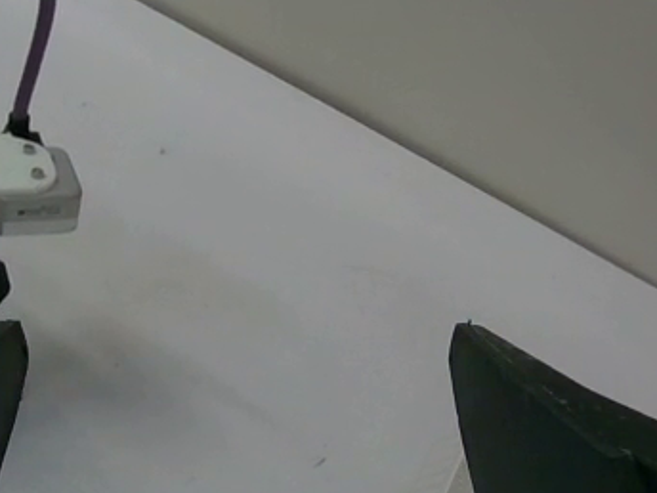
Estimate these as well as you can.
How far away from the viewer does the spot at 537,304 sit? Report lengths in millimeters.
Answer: Estimated at 597 mm.
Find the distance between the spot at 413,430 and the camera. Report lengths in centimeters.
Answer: Maybe 50.3 cm.
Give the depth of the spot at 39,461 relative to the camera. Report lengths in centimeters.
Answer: It's roughly 42.9 cm from the lens.
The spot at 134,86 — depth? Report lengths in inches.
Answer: 25.1 in, roughly.
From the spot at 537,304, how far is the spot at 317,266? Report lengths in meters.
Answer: They're about 0.175 m apart.
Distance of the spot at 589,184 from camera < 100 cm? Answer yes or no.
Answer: Yes
